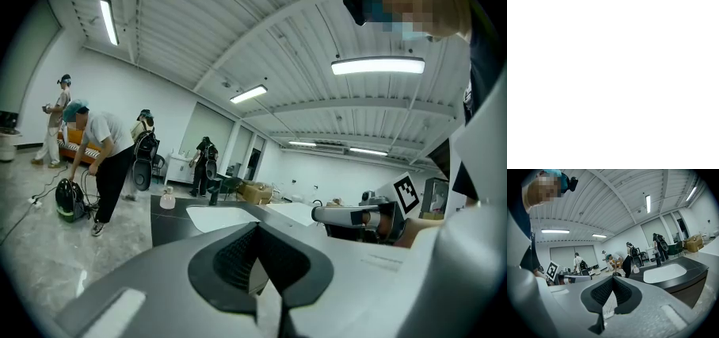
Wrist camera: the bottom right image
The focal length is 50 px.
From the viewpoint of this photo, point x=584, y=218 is 168 centimeters away.
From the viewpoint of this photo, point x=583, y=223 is 189 centimeters away.
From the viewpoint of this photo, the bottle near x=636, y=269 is 61 centimeters away.
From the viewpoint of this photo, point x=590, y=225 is 223 centimeters away.
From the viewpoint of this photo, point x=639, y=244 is 327 centimeters away.
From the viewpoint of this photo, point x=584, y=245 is 370 centimeters away.
